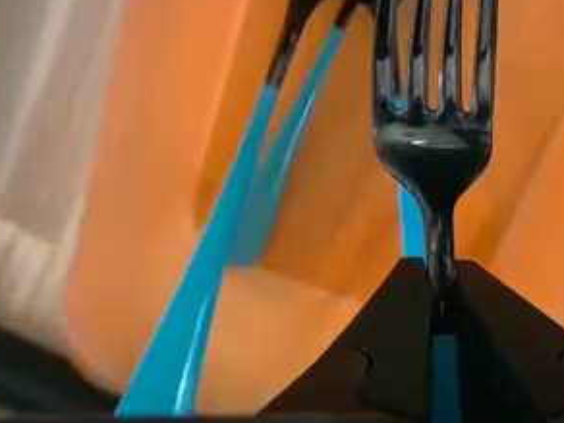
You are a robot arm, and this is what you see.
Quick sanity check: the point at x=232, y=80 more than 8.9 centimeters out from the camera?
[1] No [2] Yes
2
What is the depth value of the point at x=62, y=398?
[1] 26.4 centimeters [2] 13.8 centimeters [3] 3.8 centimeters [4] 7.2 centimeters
1
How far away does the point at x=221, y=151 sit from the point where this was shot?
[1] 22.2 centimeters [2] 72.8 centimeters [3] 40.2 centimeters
1
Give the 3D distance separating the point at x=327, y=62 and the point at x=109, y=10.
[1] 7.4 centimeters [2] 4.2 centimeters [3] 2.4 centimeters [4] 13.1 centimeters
1
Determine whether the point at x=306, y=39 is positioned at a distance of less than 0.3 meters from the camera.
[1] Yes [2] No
1
